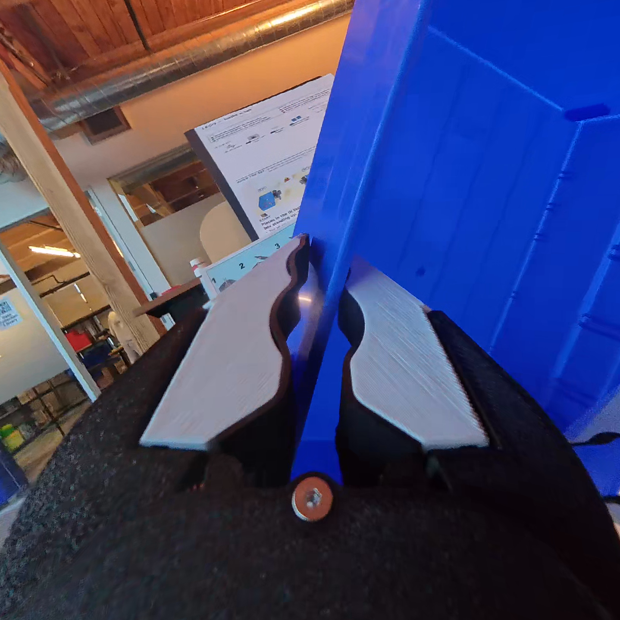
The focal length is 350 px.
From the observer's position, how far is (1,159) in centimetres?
281.0

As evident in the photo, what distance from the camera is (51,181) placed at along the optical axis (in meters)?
2.19

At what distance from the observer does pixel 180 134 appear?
3.47 metres

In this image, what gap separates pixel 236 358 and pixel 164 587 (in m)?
0.04

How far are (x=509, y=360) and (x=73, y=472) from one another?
0.849 feet

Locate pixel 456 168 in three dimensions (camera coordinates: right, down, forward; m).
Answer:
(0.088, -0.086, 0.197)

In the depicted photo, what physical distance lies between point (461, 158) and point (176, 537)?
21.8 cm

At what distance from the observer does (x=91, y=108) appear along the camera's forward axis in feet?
8.60

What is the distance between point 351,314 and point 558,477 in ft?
0.19

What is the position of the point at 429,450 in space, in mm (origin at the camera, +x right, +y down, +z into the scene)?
(22, 25, 65)

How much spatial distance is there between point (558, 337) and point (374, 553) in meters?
0.23

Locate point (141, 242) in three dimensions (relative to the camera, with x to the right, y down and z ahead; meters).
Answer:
(-1.701, -0.719, 3.559)

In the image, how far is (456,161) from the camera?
0.640 feet

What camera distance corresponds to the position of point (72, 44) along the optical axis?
2992 millimetres

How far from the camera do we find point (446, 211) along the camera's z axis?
0.674ft

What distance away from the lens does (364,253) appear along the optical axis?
0.652ft

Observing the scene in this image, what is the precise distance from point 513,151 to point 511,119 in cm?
1.9

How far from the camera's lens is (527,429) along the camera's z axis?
67 millimetres
